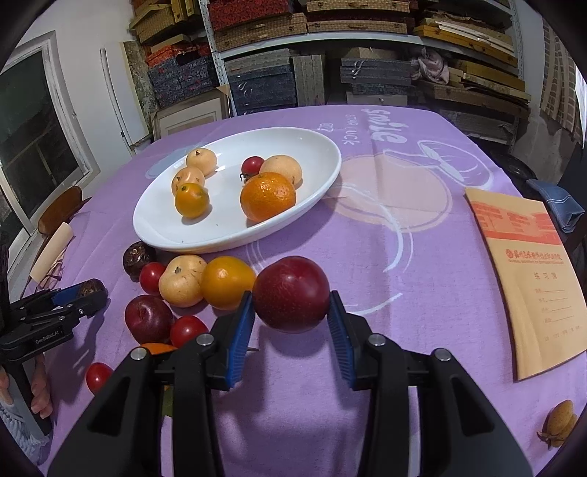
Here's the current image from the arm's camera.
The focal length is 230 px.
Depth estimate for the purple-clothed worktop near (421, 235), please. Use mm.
179

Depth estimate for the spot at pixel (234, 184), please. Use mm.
275

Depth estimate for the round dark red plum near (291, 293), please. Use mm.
103

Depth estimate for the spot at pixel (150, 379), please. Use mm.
55

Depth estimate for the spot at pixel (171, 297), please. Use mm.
147

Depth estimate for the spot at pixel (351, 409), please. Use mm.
100

